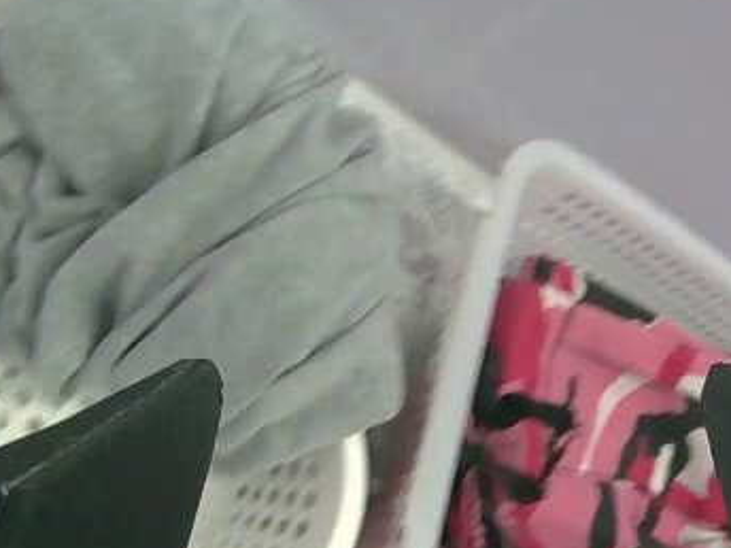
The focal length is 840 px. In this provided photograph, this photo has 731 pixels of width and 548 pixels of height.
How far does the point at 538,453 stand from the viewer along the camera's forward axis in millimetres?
418

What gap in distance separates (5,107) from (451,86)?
0.240m

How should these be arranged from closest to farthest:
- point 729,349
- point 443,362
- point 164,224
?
point 164,224 → point 443,362 → point 729,349

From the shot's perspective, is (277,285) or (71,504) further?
(277,285)

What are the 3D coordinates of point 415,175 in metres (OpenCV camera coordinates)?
(0.031, -0.059, 0.503)

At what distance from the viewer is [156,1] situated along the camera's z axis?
32.3 cm

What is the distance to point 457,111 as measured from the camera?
1.638 ft

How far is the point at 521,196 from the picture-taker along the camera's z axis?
418 mm

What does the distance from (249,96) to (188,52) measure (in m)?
0.027

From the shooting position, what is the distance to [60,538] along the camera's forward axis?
0.098 meters

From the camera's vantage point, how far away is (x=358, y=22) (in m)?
0.463

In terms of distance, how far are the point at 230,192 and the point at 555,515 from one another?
22.5 cm

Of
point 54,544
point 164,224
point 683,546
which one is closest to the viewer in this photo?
point 54,544

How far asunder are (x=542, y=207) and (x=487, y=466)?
0.135 meters

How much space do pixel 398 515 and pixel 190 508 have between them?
0.207 metres

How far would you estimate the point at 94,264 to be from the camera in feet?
1.028

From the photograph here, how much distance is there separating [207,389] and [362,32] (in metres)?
0.355

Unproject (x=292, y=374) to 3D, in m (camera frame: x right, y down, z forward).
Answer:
(-0.027, 0.038, 0.322)

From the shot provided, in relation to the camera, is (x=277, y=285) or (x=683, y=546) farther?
(x=683, y=546)

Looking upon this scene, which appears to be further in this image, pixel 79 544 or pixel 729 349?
pixel 729 349

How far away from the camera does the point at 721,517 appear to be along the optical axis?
0.490 meters

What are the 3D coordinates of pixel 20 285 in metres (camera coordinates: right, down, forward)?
(-0.128, 0.004, 0.329)

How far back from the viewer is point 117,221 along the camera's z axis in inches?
12.33
